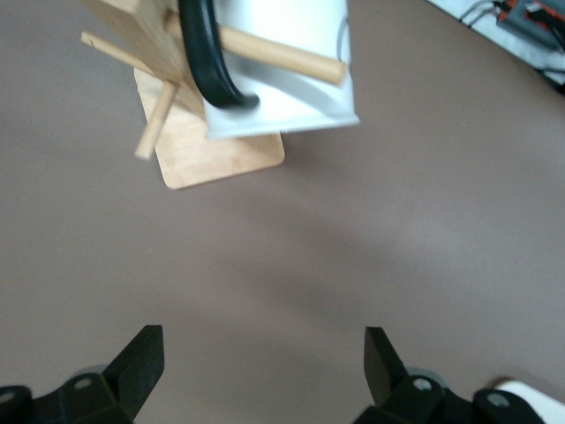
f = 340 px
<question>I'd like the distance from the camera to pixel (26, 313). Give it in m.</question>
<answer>about 0.457 m</answer>
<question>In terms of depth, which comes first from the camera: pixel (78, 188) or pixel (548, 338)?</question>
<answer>pixel (78, 188)</answer>
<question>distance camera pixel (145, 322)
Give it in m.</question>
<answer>about 0.476 m</answer>
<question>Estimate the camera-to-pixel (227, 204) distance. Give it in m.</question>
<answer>about 0.465 m</answer>
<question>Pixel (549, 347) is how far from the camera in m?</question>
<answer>about 0.551 m</answer>
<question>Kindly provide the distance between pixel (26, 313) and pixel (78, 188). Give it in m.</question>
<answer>about 0.185 m</answer>
